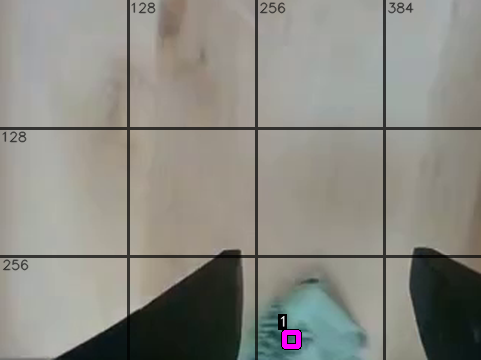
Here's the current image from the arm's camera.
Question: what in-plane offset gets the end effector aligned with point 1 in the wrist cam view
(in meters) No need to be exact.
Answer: Correction is 0.01 meters left and 0.04 meters down.

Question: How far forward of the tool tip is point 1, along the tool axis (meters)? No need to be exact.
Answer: Looks like 0.03 meters.

